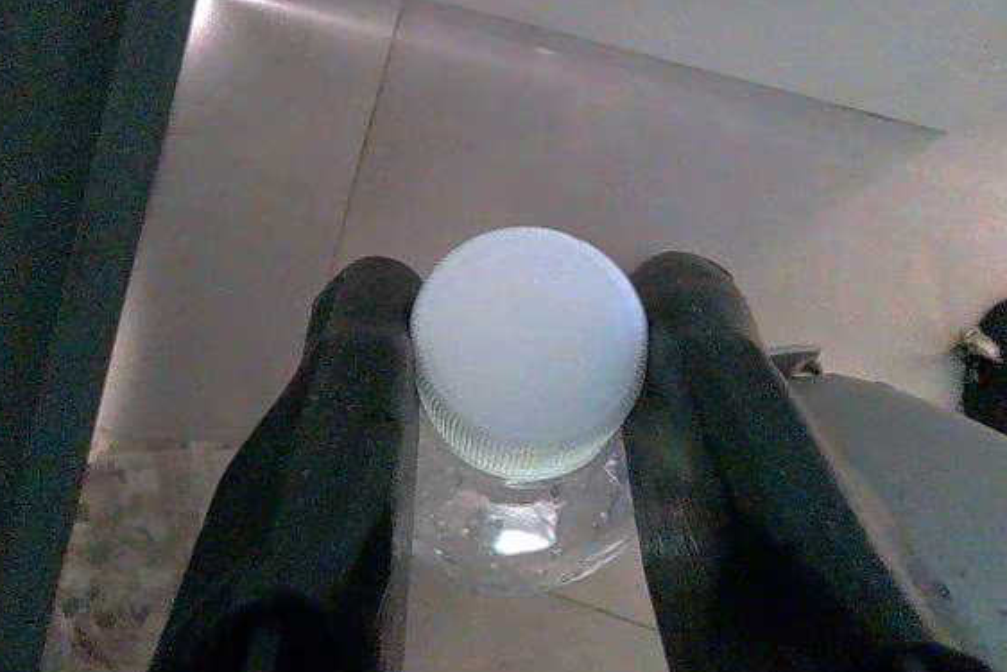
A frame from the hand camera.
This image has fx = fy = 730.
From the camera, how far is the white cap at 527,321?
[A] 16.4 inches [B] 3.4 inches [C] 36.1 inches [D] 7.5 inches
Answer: [B]
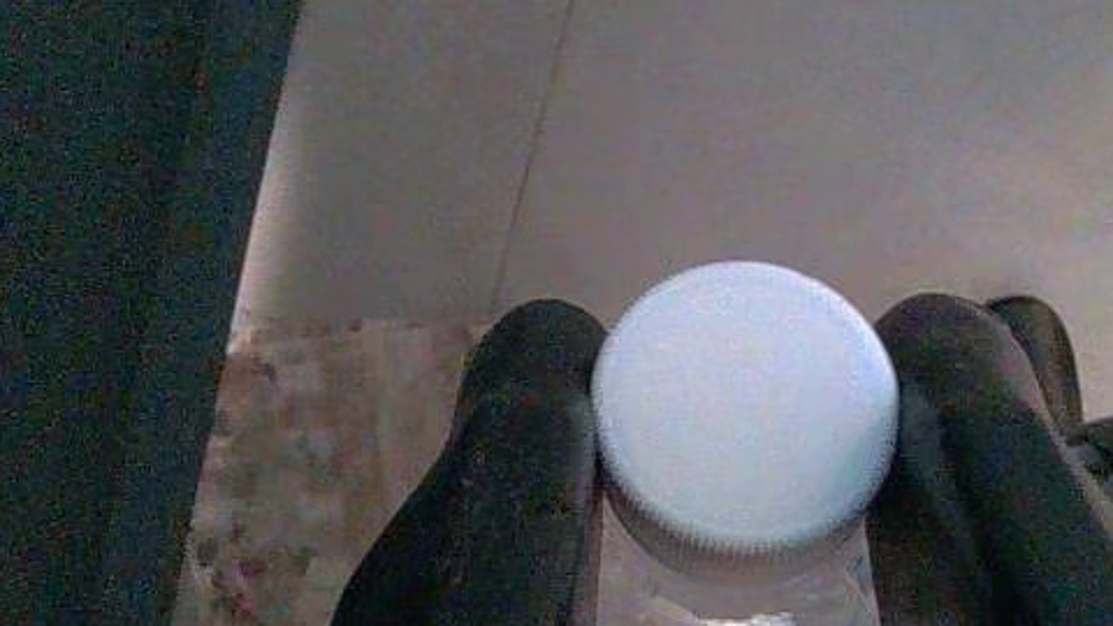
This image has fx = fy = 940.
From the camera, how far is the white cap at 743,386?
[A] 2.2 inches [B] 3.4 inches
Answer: [B]
